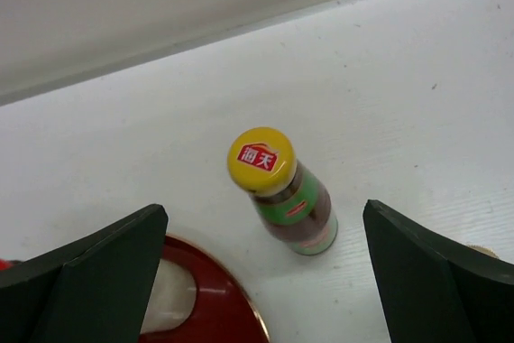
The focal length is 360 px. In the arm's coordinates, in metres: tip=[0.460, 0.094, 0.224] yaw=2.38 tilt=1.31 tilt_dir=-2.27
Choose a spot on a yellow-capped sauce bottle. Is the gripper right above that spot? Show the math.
Yellow-capped sauce bottle: pixel (289, 197)
Spot straight below the gripper: (323, 272)
Offset right in the image ≈ 0.003 m
Offset up in the image ≈ 0.018 m
Image right, in the arm's axes = (cos(yaw), sin(yaw)) = (cos(2.38), sin(2.38)) = (-0.724, 0.690)
Image up, in the arm's axes = (-sin(yaw), cos(yaw)) = (-0.690, -0.724)
Move = offset right * image right + offset up * image up = 0.003 * (-0.724, 0.690) + 0.018 * (-0.690, -0.724) = (-0.015, -0.011) m
Target = tip + move = (0.460, 0.094) + (-0.015, -0.011) = (0.445, 0.083) m
Distance to move = sqrt((-0.015)^2 + (-0.011)^2) = 0.019 m
Lined up (within 0.02 m)? 0.019 < 0.02, so yes
